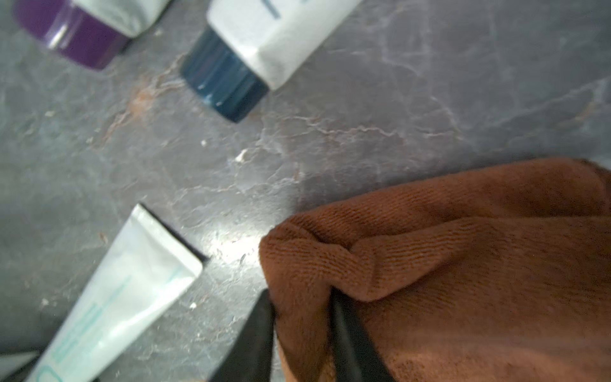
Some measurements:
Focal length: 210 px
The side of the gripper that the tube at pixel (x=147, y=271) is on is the left.
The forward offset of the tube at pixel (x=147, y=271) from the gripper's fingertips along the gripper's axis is three centimetres.
